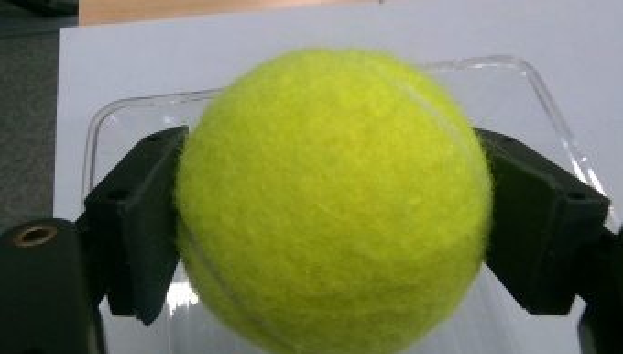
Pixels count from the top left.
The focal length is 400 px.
please estimate depth for the fuzzy yellow tennis ball seen at (332, 206)
7.3 cm

does the camera sit more than 10 cm from the spot at pixel (383, 301)
Return a boolean.
False

Can you tell how far the spot at pixel (218, 169) is from the camera?
8.2 cm

